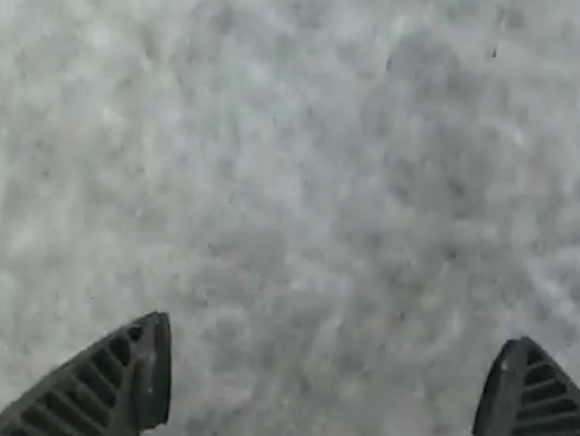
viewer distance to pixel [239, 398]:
133 millimeters.
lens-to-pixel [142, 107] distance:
133 millimeters.
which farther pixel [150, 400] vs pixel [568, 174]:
Pixel [568, 174].
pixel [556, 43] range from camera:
162 millimeters.
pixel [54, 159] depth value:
127 millimeters.
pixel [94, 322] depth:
127 millimeters.
